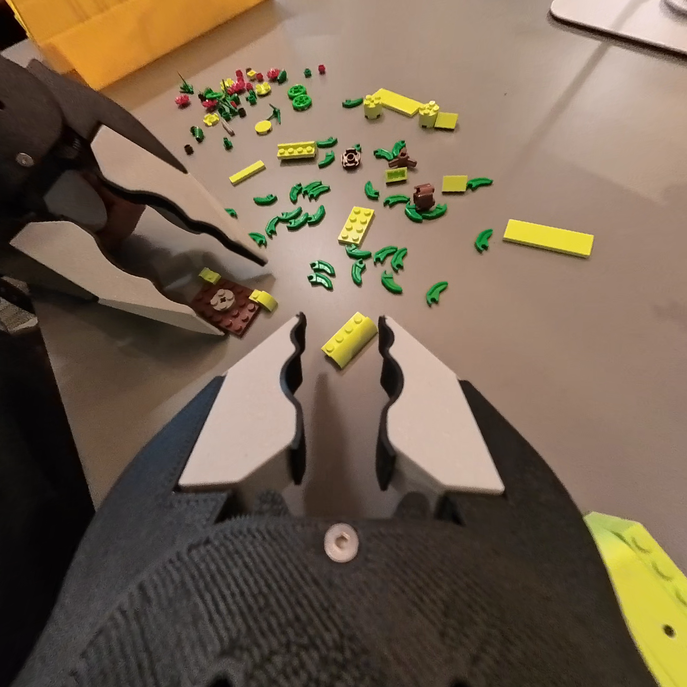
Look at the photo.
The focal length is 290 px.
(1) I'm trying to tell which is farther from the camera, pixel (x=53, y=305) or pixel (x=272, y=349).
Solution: It would be pixel (x=53, y=305).
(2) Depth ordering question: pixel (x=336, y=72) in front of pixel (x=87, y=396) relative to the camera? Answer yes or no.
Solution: No.
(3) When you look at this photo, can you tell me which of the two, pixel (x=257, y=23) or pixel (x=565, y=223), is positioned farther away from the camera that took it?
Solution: Pixel (x=257, y=23), I'd say.
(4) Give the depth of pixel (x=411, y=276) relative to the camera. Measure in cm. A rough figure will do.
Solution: Somewhere near 19 centimetres.
